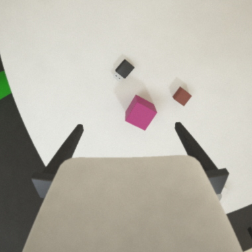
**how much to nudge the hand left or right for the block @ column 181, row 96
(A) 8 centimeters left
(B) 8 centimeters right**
(B)

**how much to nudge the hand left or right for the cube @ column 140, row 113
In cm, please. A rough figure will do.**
2 centimeters right.

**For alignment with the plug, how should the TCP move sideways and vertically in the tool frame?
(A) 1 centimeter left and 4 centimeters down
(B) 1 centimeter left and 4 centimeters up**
(B)

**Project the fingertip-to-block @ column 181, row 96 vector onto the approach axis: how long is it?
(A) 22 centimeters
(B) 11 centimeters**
(B)

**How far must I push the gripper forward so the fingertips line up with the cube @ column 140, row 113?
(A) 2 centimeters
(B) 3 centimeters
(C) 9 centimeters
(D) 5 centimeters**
(C)

